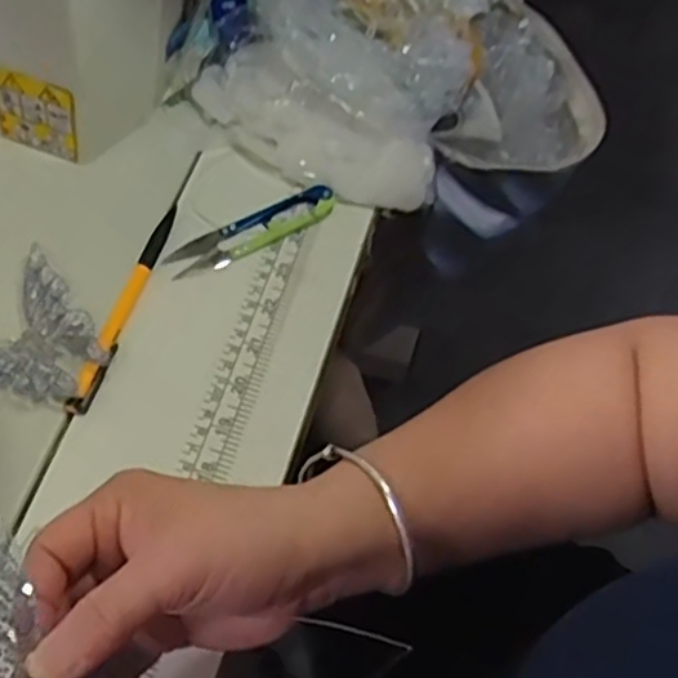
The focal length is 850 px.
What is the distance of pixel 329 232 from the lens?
49.2 centimetres

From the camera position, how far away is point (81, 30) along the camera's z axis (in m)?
0.417

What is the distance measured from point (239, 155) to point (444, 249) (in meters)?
0.190

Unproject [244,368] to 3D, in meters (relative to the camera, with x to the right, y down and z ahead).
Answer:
(-0.051, 0.015, 0.446)

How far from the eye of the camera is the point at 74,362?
1.415 feet

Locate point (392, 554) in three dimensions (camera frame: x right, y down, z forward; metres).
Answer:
(0.020, 0.085, 0.338)

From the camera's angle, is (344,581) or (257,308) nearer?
(344,581)

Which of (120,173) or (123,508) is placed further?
(120,173)

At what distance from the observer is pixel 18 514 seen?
403mm

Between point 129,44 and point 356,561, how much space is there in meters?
0.306

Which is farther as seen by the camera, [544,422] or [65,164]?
[65,164]

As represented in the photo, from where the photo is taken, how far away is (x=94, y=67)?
44.4 cm

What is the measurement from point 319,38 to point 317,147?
6.6cm

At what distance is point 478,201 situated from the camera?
608 millimetres

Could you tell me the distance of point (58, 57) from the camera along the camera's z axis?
421 mm

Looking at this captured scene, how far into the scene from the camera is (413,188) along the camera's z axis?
50.6cm

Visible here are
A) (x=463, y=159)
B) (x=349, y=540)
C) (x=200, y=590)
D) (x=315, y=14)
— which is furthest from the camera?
(x=463, y=159)

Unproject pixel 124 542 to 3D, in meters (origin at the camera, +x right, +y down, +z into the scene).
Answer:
(-0.079, 0.075, 0.306)

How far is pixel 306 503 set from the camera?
0.321 meters

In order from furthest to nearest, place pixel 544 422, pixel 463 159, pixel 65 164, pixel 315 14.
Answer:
pixel 463 159, pixel 65 164, pixel 315 14, pixel 544 422

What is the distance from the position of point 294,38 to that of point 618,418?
0.255m

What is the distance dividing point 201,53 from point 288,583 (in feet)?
1.173

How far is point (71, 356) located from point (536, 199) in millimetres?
365
